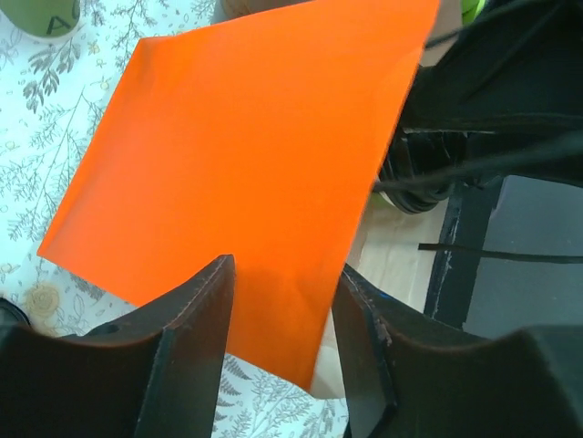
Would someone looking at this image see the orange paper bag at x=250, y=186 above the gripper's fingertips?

Yes.

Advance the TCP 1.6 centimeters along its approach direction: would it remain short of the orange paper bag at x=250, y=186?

Yes.

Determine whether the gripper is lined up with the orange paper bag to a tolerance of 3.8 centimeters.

Yes.

